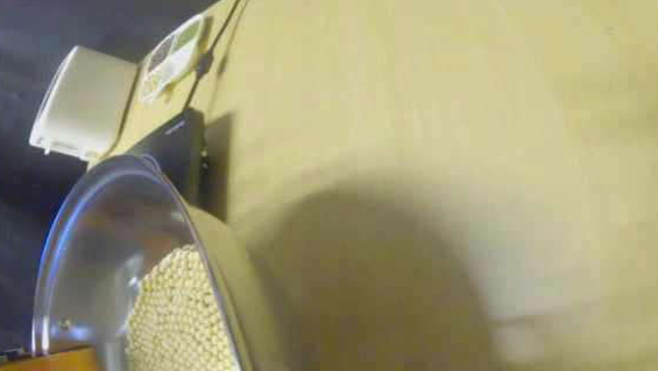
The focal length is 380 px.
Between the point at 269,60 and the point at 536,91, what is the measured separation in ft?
0.568

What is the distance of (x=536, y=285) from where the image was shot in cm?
12.0

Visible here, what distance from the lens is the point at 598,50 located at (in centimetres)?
12.6

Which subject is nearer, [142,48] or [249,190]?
[249,190]

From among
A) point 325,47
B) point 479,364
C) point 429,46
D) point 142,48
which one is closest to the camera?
point 479,364

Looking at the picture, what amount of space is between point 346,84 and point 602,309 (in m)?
0.172

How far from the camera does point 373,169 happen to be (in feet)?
0.575

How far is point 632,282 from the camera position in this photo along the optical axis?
0.323 feet

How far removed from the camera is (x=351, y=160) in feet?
0.603

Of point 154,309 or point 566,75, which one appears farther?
point 154,309

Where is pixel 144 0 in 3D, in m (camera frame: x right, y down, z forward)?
(-0.242, -0.298, 0.401)

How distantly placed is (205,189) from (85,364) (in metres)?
0.190

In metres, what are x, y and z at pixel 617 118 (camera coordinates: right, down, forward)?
(0.115, -0.039, 0.117)

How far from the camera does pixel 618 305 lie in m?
0.099

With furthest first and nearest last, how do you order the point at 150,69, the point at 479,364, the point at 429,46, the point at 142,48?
the point at 142,48, the point at 150,69, the point at 429,46, the point at 479,364

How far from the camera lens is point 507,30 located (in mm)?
154

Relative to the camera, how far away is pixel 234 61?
27.2 centimetres

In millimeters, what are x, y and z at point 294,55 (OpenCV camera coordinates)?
(-23, -98, 232)

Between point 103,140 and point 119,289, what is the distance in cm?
24.7

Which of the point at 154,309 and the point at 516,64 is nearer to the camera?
the point at 516,64

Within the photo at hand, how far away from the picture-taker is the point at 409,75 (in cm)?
17.8

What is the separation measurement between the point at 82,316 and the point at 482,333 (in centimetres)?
28.6

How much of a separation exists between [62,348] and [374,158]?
28.7 cm
